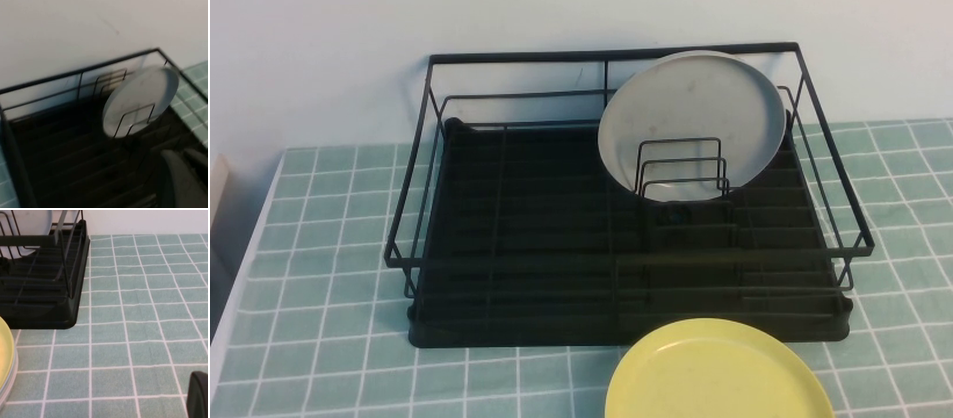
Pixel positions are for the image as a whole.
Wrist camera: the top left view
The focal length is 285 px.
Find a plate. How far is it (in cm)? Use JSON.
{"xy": [141, 99], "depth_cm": 59.8}
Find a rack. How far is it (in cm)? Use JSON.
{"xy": [61, 156], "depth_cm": 61.7}
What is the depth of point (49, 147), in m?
0.630
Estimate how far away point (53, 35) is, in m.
0.518
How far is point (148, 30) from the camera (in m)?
0.644
